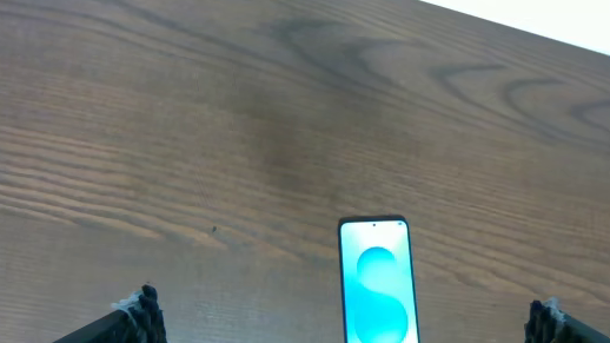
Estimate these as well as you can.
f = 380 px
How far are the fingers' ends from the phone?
About 0.30 metres
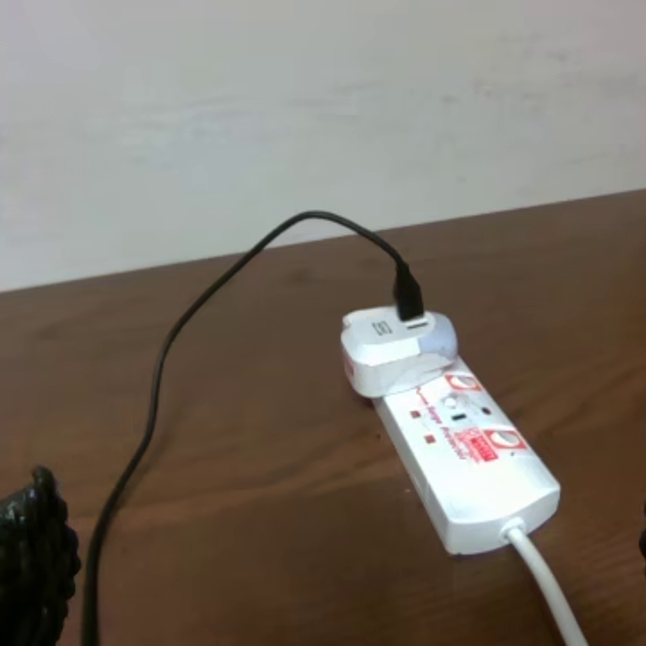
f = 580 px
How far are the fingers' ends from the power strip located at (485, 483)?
About 0.21 metres
